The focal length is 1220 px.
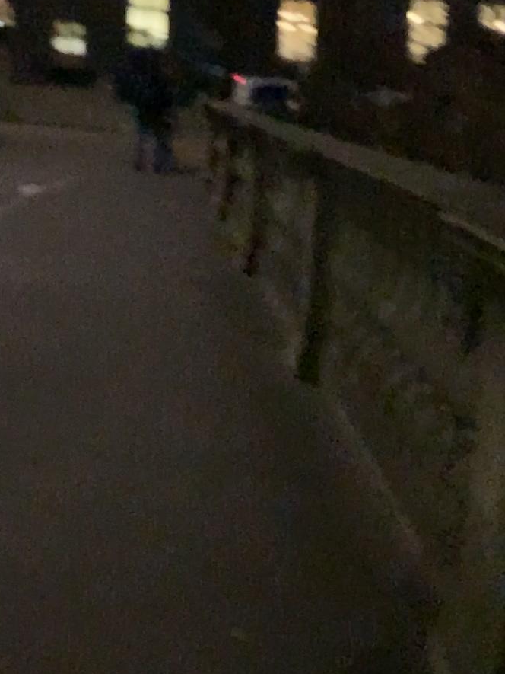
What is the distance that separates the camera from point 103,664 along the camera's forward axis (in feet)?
9.41

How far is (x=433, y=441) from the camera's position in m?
3.83

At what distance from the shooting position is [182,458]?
14.5 ft

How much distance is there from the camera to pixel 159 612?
10.3ft

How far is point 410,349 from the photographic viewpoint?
427 centimetres

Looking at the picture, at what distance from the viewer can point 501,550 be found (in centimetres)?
301

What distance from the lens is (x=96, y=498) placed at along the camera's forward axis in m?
3.96

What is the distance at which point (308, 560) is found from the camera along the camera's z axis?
138 inches
